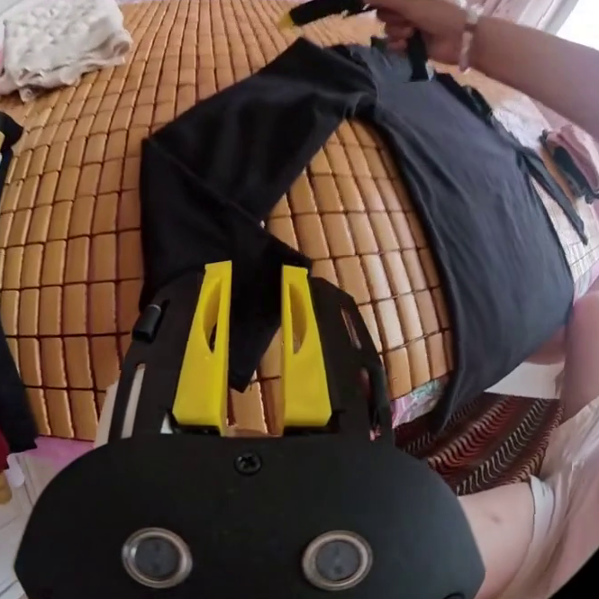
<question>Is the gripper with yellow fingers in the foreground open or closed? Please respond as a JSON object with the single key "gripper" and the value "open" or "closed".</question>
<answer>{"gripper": "open"}</answer>
<question>What's the depth of the bamboo mat @ [93, 210] in this frame (inches)? A rough figure will do.</question>
<answer>7 inches or so.</answer>
<question>How far off is the black long sleeve shirt @ [472, 183] from whoever took this picture (inches)? A rough figure will do.</question>
<answer>Its depth is about 13 inches.</answer>
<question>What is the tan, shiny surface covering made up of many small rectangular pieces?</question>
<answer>A bamboo mat</answer>
<question>Roughly how far is point [448, 297] from point [197, 221] in the actual scene (inches)? A rough figure will do.</question>
<answer>It's about 11 inches.</answer>
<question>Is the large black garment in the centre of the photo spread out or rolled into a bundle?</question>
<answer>The black garment is spread out, with one sleeve bent to the side.</answer>
